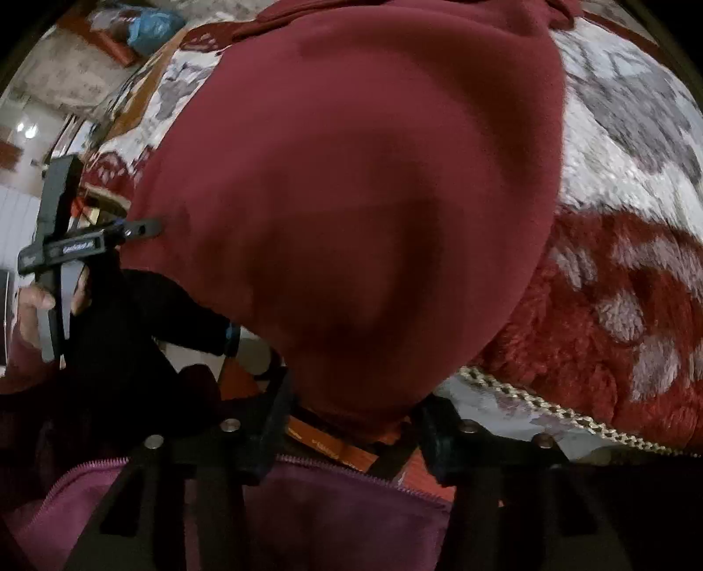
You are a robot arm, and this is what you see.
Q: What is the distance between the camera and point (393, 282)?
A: about 4 inches
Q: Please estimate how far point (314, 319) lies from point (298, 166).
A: about 3 inches
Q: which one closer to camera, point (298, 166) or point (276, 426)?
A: point (276, 426)
